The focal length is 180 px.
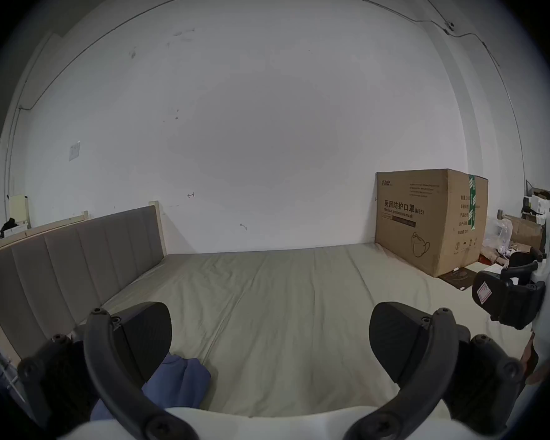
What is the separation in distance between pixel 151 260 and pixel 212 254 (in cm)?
38.9

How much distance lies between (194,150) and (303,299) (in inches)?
40.90

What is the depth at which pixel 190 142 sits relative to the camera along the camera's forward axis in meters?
0.99

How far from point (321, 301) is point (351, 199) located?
77.5 centimetres

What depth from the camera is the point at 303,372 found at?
0.985 ft

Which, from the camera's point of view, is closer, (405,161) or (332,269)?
(332,269)

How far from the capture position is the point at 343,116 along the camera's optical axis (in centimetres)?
101.0

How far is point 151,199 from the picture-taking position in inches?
40.91

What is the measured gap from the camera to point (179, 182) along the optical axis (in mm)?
1035

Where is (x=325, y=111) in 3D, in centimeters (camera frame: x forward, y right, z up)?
(100.1, 33.3, 70.9)

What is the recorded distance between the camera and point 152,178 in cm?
101.4

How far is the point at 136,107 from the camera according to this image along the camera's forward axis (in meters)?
0.90

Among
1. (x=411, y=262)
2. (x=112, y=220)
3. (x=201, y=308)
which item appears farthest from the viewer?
(x=411, y=262)

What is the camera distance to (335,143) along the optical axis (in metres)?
1.05

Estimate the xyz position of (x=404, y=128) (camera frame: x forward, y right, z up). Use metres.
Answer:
(1.033, 1.016, 0.707)

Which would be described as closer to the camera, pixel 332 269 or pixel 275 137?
pixel 332 269

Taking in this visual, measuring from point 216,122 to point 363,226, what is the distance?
1.20 meters

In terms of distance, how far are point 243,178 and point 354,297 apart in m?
0.87

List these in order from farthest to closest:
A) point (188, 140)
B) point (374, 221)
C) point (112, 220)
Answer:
point (374, 221)
point (188, 140)
point (112, 220)

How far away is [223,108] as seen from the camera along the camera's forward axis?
3.166 feet

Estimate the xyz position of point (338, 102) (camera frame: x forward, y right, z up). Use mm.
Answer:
(987, 432, 792)

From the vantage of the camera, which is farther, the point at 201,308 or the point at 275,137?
the point at 275,137

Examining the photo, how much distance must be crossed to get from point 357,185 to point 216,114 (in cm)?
103.4
